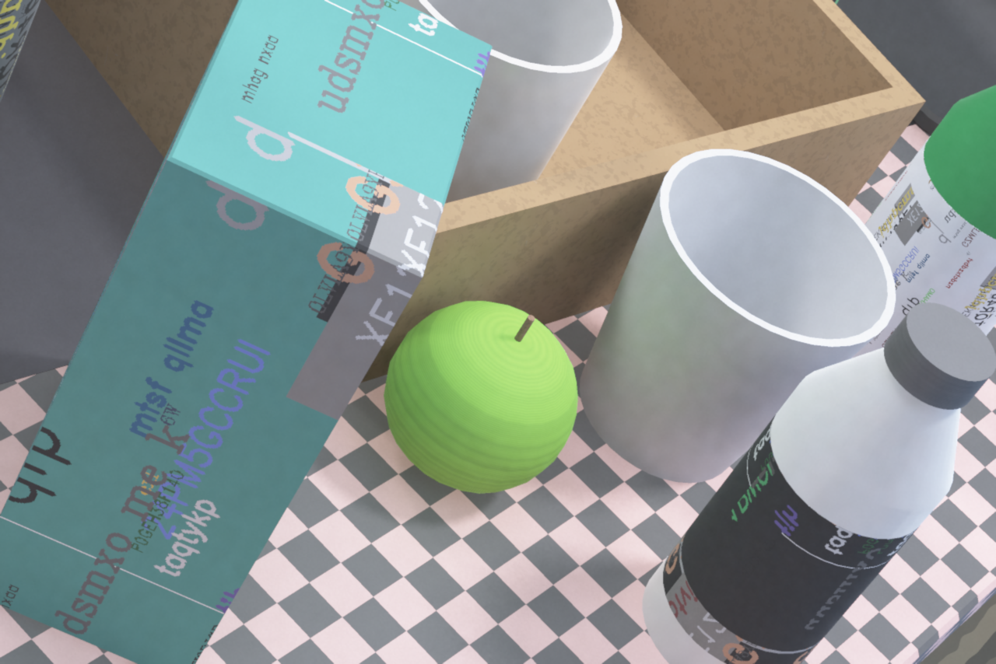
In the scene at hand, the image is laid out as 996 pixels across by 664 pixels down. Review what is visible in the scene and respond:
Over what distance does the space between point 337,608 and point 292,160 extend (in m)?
0.194

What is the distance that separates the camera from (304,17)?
648 millimetres

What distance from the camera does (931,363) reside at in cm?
71.4

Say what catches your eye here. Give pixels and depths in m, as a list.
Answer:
- bottle (821, 499): 0.739 m

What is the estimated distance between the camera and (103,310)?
62.4 cm

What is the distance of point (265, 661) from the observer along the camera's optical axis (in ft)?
2.397

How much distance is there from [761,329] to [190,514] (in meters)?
0.212

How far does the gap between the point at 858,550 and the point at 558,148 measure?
10.21 inches

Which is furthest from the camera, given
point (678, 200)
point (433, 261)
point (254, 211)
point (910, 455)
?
point (678, 200)

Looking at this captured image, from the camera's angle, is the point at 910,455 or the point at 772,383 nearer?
the point at 910,455

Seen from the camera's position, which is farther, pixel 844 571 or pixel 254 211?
pixel 844 571

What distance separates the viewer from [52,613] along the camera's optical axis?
2.300 feet

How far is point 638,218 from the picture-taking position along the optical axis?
33.97 inches

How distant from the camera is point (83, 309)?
79.5cm

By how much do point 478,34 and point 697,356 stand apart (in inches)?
6.17

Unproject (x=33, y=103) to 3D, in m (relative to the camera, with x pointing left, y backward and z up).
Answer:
(0.158, -0.849, 0.078)

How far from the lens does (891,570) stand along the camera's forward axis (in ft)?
2.870

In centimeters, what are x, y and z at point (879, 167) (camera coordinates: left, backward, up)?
(-15.9, -104.3, 6.9)
